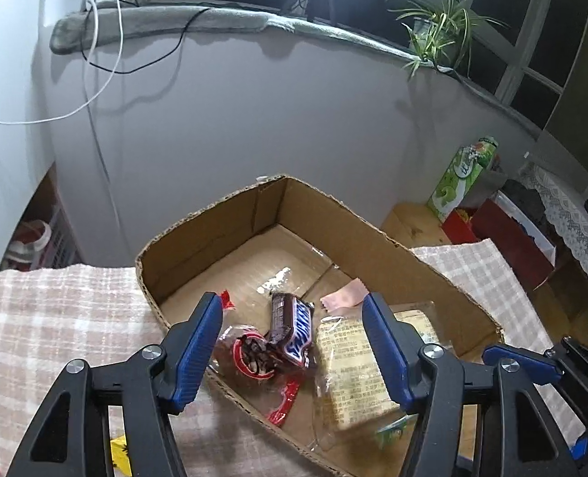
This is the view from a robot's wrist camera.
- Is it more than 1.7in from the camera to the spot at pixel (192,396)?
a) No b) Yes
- b
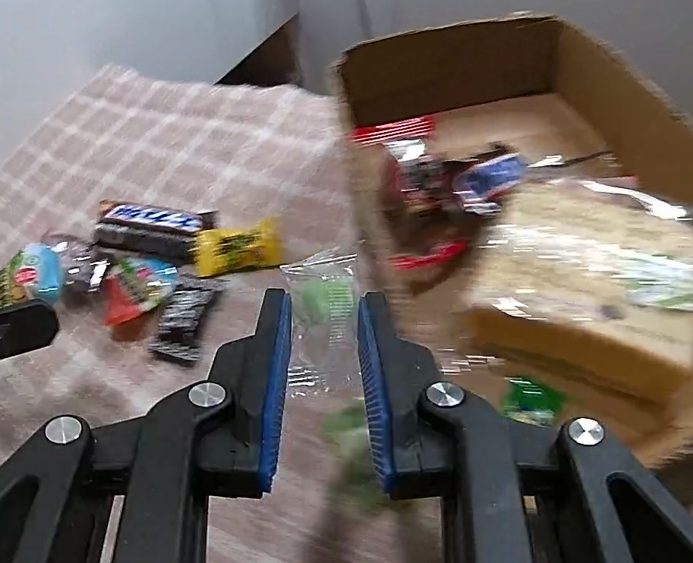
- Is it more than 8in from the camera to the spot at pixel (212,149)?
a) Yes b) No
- a
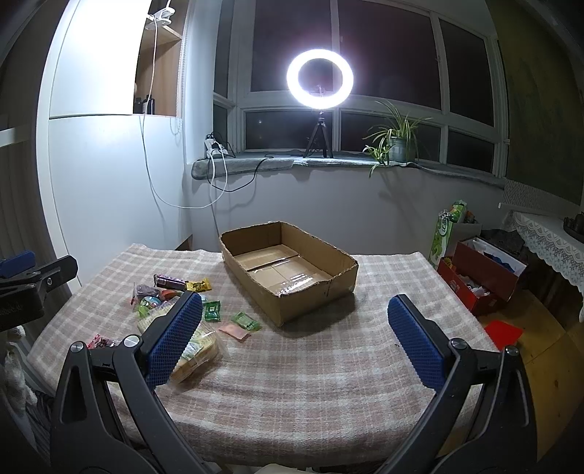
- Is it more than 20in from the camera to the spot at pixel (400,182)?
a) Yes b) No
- a
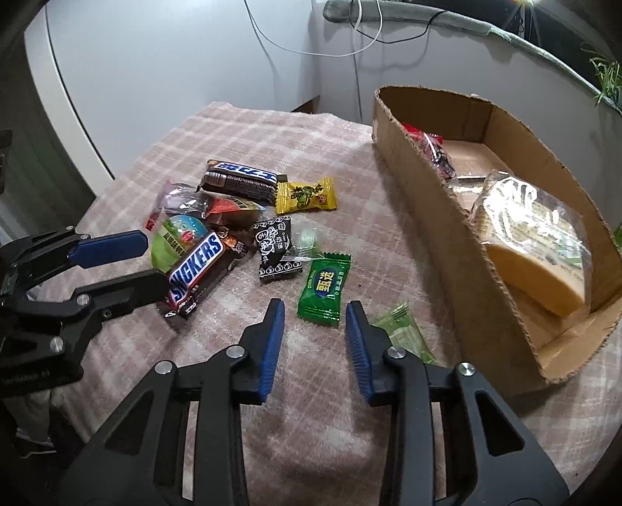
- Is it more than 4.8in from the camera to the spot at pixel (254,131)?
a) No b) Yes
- b
